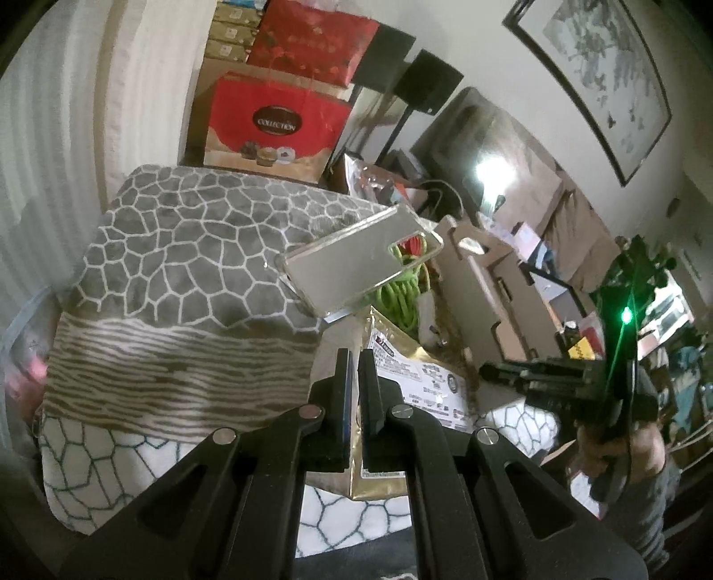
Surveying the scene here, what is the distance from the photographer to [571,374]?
0.19 meters

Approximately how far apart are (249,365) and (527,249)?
1155mm

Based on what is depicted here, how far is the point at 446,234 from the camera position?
0.33m

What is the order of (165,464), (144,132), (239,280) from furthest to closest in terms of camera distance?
(144,132) → (239,280) → (165,464)

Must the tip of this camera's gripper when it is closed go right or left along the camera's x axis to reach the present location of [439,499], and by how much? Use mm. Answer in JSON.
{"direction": "right", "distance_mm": 19}

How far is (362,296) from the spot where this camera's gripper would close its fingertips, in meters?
0.13

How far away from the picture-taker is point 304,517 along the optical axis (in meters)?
0.13

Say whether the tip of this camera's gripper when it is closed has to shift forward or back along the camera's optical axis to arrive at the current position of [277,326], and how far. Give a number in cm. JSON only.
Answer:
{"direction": "forward", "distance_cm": 9.0}

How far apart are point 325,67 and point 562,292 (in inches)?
32.33

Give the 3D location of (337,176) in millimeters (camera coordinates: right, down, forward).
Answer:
(-48, -318, 737)

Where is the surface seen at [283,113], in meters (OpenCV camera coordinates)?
(-0.159, -0.395, 0.521)

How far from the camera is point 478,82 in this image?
0.85 metres

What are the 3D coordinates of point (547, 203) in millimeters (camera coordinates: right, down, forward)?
(928, -405, 1041)

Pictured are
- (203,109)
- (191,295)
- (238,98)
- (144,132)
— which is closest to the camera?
(191,295)

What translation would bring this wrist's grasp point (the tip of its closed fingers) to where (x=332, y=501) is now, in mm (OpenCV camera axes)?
(-14, 113, 18)

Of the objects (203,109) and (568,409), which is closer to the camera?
(568,409)

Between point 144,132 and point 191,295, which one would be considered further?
point 144,132

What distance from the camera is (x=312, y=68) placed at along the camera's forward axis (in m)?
0.51

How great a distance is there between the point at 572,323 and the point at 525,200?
74.7 cm

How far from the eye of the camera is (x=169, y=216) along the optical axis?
23.4 centimetres

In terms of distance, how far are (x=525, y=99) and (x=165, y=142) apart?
4.557 feet

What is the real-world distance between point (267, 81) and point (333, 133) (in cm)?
21.4

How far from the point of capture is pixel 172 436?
5.24 inches

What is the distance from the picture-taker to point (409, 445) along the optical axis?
0.229 ft

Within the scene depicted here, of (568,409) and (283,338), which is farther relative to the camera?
(283,338)

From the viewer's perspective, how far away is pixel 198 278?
21.3cm

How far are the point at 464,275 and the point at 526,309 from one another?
0.17 metres
